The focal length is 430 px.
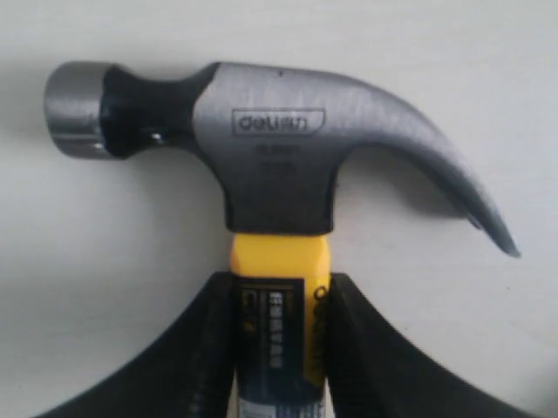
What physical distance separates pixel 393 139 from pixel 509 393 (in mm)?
94

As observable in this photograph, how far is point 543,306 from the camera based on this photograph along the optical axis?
0.122m

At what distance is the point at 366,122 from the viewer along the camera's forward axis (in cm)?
8.3

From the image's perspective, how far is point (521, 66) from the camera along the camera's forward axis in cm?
10.8

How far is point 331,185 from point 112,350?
8.5cm

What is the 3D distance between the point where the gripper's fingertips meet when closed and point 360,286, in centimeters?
2.2

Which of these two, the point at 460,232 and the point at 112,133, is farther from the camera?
the point at 460,232

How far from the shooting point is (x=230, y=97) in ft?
0.265

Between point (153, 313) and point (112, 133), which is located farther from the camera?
point (153, 313)

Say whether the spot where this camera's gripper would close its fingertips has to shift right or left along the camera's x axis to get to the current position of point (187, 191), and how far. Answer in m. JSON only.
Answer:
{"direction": "left", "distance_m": 0.026}

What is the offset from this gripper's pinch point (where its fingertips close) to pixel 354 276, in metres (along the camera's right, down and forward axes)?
(0.020, -0.008, 0.001)

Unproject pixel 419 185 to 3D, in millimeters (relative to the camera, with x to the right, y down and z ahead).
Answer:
(38, -1, 115)

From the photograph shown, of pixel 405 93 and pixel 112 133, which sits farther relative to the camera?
pixel 405 93

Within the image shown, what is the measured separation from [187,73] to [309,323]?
0.068 m

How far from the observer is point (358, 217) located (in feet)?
0.383

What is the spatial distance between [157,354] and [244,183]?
0.115 ft

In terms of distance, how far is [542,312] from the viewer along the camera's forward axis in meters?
0.123

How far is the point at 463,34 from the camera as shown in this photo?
0.107 metres

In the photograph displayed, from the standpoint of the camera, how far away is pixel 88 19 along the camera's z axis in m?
0.106

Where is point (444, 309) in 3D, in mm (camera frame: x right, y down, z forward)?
(47, 34, 123)

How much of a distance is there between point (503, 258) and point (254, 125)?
8.3cm

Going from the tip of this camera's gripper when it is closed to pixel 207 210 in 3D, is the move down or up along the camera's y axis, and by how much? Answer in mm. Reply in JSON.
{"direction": "up", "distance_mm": 26}

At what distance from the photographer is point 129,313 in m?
0.123

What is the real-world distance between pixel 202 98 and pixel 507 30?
3.09 inches

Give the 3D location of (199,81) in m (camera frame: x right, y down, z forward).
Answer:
(-0.015, -0.021, 0.083)
